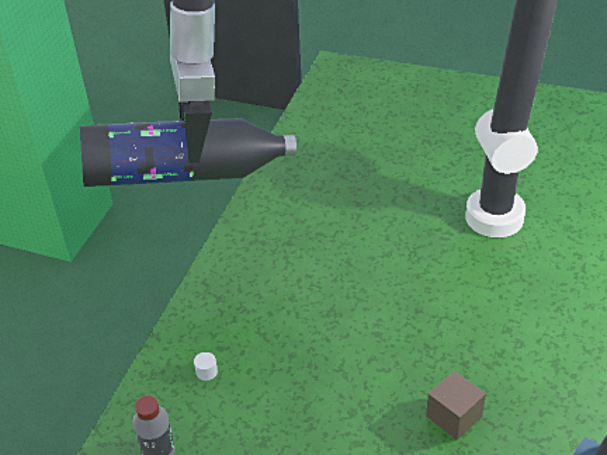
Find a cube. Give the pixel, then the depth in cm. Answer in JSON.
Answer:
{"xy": [455, 405], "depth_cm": 122.0}

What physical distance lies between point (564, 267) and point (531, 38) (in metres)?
0.382

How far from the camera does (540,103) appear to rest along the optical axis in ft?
5.819

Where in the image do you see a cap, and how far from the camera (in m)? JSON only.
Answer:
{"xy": [205, 365], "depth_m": 1.312}

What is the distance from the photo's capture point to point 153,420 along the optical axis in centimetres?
117.1

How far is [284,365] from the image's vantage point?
1.341 m

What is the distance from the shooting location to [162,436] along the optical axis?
1.187m

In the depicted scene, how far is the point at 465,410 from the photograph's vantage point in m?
1.213

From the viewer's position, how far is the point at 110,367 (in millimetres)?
2207

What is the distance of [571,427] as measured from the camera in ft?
4.111

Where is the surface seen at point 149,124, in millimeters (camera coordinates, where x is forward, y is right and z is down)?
(1289, -219, -147)

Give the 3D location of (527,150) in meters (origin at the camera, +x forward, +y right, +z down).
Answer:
(1.404, 0.335, -0.115)

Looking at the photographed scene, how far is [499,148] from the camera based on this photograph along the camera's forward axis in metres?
1.389

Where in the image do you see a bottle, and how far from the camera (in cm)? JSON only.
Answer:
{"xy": [153, 431], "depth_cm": 117.4}
